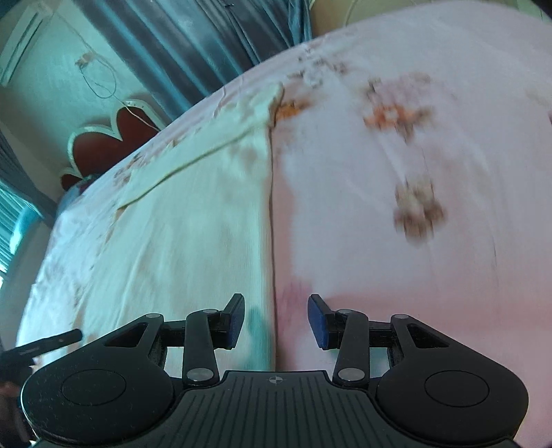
> What depth does the camera see the red heart-shaped headboard at pixel 110,137 at?
66.9 in
> Give the depth of the sheet at pixel 414,206 relative to the camera.
6.8 in
> If you measured from the camera, how much farther would point 265,19 be than point 493,250?
41.4 in
> So how far away from us is point 217,140 in this picture?
16.4 in
> Looking at this photo, what's the depth of point 191,272?
9.9 in
